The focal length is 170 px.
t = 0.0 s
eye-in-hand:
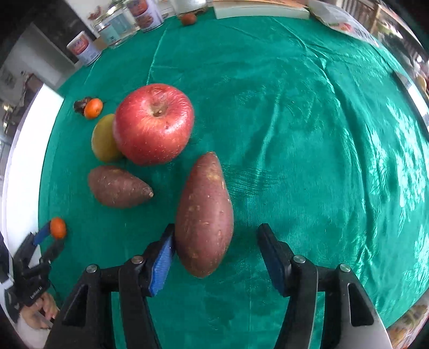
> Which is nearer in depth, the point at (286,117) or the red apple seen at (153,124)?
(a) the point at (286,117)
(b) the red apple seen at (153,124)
(b)
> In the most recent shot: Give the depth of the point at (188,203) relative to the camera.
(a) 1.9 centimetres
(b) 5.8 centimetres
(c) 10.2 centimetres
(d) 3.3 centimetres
(c)
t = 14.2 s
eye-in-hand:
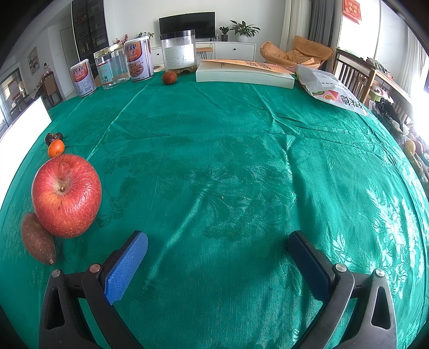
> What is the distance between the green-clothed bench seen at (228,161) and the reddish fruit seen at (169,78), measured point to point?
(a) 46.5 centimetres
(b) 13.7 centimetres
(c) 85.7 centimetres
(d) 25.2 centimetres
(d)
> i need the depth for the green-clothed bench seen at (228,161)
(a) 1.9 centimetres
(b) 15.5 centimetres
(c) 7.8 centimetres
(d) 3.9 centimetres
(b)
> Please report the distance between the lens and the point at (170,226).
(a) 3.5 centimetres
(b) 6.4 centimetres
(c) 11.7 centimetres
(c)
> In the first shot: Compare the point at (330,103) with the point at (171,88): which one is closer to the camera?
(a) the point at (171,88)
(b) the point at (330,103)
(a)
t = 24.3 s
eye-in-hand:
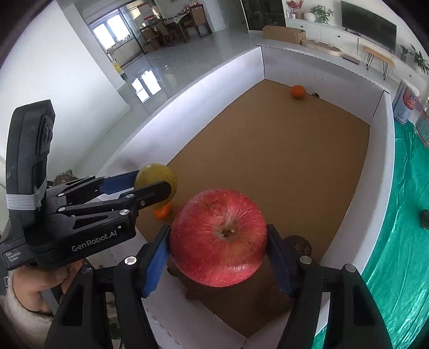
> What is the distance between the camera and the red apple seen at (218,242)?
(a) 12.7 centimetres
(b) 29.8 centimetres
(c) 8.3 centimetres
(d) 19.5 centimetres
(c)
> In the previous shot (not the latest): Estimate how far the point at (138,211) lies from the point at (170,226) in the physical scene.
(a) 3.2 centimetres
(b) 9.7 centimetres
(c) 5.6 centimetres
(a)
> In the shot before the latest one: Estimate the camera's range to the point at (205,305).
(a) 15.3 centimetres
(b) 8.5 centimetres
(b)
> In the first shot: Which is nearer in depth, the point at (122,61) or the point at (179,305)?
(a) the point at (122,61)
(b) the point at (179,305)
(b)
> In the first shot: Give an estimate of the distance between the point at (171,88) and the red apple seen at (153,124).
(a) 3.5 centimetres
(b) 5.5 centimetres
(a)
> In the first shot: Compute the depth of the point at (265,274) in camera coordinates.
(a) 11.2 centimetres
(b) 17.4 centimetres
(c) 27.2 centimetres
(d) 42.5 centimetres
(a)
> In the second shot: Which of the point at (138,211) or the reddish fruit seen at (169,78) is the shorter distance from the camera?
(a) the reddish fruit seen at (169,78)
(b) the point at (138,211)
(b)
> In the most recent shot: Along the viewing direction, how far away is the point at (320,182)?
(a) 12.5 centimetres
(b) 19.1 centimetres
(b)
